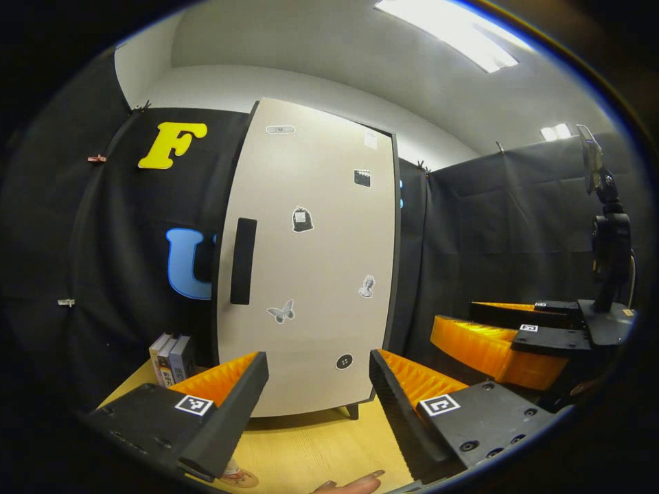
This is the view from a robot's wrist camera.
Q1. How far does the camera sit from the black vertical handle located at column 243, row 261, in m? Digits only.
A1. 0.381

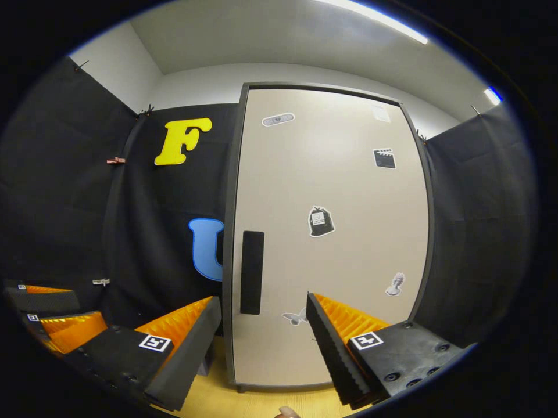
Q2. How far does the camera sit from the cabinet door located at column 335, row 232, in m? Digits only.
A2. 0.282

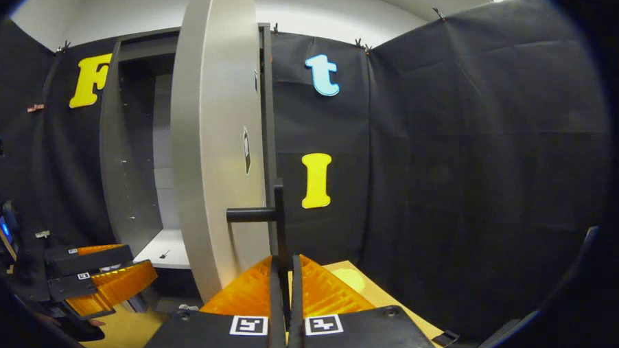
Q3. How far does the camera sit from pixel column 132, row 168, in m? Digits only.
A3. 0.440

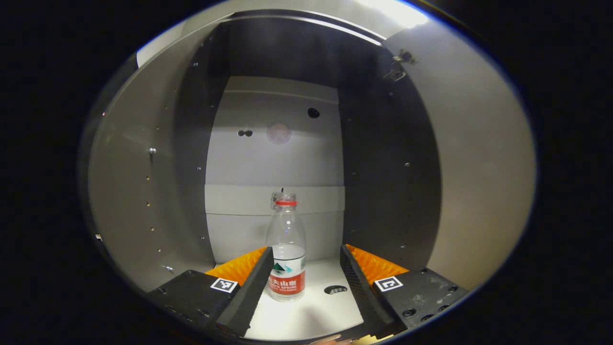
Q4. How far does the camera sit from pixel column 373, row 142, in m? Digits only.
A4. 0.302

